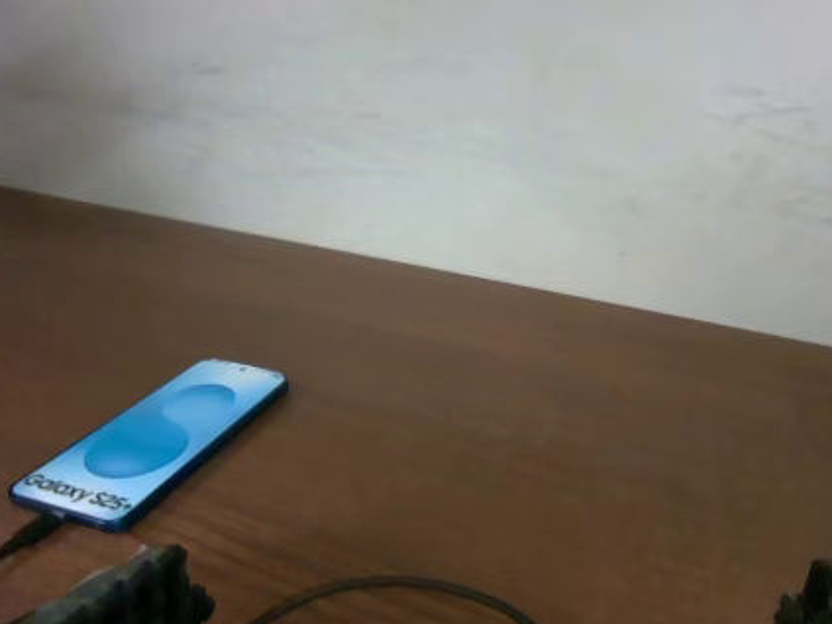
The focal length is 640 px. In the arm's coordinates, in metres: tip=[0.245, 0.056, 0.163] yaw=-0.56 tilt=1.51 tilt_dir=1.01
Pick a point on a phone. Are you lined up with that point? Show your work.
Phone: pixel (106, 479)
Spot straight below the gripper: below the picture
Error right in the picture: about -0.208 m
Error up in the picture: about 0.205 m
Picture right, in the arm's axes = (cos(yaw), sin(yaw)) = (cos(-0.56), sin(-0.56)) = (0.847, -0.531)
Picture up, in the arm's axes = (-sin(yaw), cos(yaw)) = (0.531, 0.847)
Move = error right * picture right + error up * picture up = -0.208 * (0.847, -0.531) + 0.205 * (0.531, 0.847) = (-0.067, 0.284) m
Goal = tip + move = (0.245, 0.056) + (-0.067, 0.284) = (0.178, 0.340) m
Length of the move = sqrt((-0.067)^2 + 0.284^2) = 0.292 m
Lined up (within 0.02 m)? 0.292 >= 0.02, so no
